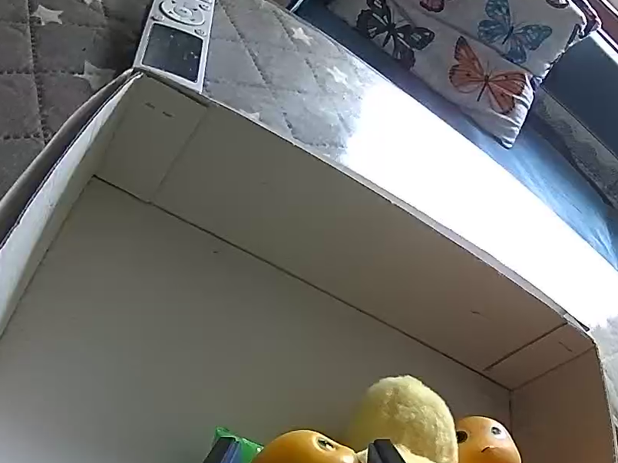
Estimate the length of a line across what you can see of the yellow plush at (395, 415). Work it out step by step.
Physical span ≈ 4.1 cm
Endpoints: (358, 405), (456, 432)
Span in the image = √((456 - 358)² + (432 - 405)²) = 102 px
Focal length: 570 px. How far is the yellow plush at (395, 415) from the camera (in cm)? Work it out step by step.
Distance from the camera = focal length × physical span / span in the image = 570 × 4.1 / 102 = 22.9 cm
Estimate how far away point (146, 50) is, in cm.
31.0
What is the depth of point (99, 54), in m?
0.31
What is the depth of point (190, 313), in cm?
24.4
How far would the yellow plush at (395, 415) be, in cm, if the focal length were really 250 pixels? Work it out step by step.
Distance from the camera = focal length × physical span / span in the image = 250 × 4.1 / 102 = 10.0 cm
